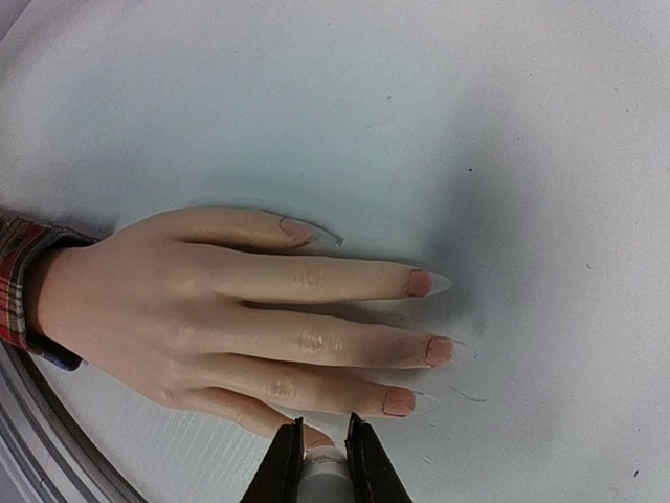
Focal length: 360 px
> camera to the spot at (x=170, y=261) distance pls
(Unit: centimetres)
13.1 centimetres, roughly.
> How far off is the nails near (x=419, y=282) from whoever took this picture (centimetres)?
Maybe 13.0 centimetres.
